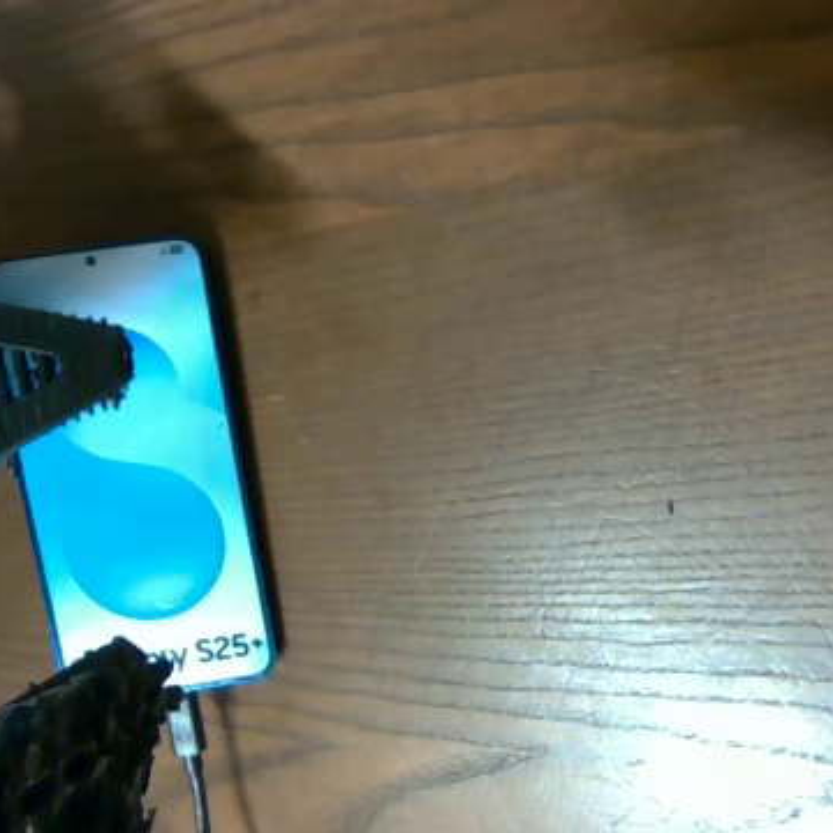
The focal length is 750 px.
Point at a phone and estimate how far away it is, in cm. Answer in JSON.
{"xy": [144, 519], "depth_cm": 26.2}
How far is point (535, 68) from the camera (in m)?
0.214
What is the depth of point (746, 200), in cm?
20.0
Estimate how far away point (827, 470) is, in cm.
20.2
